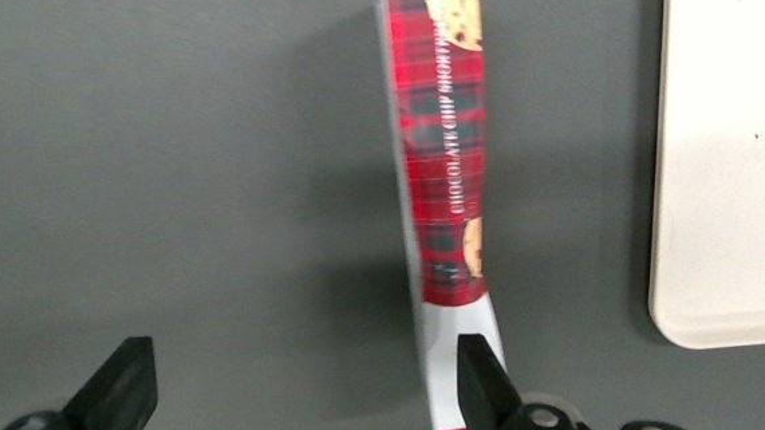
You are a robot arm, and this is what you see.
How far do the fingertips need to slide left or right to match up with the tray near column 713, row 137?
right: 0.248 m

Relative to the gripper, how far over to the left or right is the box near column 448, row 178?
right: 0.059 m

Along the gripper frame's vertical axis, how far is the tray near column 713, row 137 from where the gripper points?
up: 0.046 m

